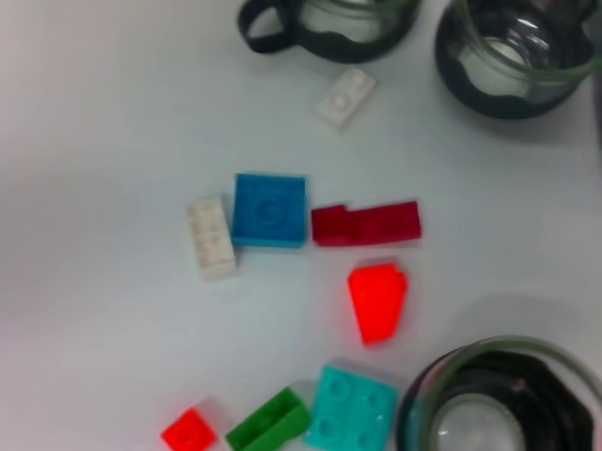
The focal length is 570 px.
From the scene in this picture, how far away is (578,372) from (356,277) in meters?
0.101

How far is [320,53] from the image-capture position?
11.45 inches

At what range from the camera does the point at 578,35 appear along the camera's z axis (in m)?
0.274

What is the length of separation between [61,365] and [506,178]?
8.86 inches

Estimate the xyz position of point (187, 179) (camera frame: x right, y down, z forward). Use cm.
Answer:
(-5.7, -2.3, 27.2)

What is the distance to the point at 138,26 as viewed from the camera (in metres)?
0.302

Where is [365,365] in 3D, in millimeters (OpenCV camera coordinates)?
(26, 61, 250)

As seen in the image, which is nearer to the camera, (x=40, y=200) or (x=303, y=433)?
(x=303, y=433)

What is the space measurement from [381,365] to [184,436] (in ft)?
0.286

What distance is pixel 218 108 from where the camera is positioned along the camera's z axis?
0.289 m

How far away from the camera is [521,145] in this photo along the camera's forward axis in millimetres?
299

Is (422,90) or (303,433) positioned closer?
(303,433)

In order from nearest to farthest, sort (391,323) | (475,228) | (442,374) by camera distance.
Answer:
1. (442,374)
2. (391,323)
3. (475,228)

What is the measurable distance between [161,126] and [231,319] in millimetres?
103

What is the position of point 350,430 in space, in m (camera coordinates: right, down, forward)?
(0.018, 0.082, 0.231)

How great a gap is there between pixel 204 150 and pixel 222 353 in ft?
0.324

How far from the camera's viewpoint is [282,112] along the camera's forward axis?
0.960ft

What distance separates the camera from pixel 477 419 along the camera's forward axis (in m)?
0.246

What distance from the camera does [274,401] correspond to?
0.768ft

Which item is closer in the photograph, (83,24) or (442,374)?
(442,374)

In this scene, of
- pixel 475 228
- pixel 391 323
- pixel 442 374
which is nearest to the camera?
pixel 442 374

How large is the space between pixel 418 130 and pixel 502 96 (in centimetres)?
4.8

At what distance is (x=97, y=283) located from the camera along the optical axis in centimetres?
25.1
